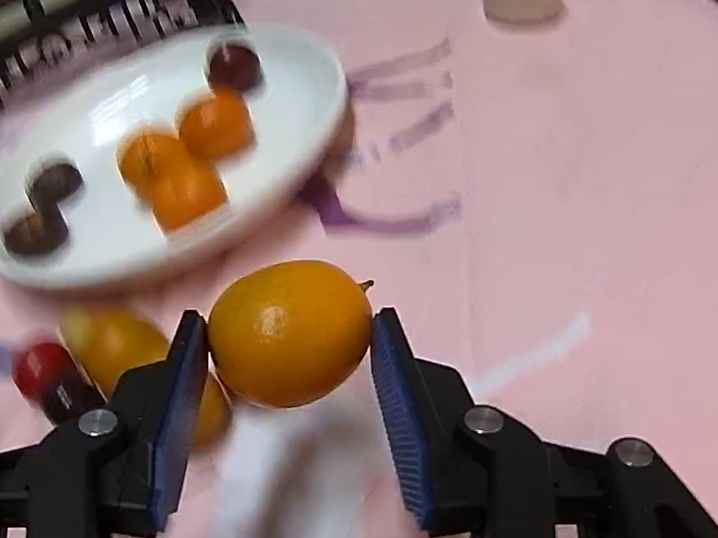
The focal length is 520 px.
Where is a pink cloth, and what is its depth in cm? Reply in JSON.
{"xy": [615, 211], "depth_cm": 19.9}
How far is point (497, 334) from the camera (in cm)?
17.8
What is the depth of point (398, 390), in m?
0.09
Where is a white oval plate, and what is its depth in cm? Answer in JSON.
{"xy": [307, 68], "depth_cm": 33.6}
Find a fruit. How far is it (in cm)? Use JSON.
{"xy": [288, 333], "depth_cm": 10.9}
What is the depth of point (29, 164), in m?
0.35
